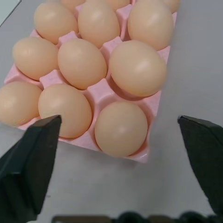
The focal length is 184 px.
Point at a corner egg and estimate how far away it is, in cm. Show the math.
Location: (121, 128)
Edge pixels: (121, 101), (121, 156)
Size in pixels = 156 - 101 = 55 px
Actual size ≈ 3.7 cm
Depth = focal length × actual size / size in pixels = 184 × 3.7 / 55 = 12.4 cm
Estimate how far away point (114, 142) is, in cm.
11.5
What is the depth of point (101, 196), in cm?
13.3
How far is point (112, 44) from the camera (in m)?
0.154
